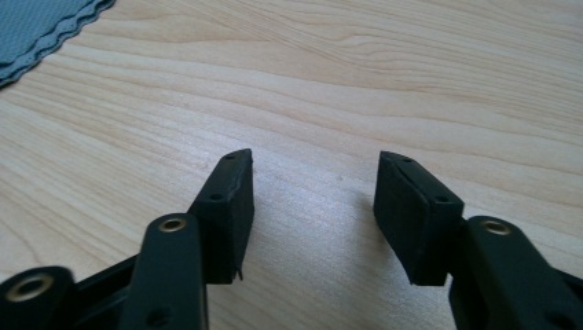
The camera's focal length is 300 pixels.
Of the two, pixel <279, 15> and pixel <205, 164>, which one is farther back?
Pixel <279, 15> is further away.
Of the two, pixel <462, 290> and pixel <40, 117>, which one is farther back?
Pixel <40, 117> is further away.
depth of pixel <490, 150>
Around 12.4cm.
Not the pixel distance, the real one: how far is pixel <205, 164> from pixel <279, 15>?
About 10.0cm.
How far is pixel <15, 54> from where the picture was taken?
That's 14.3cm.
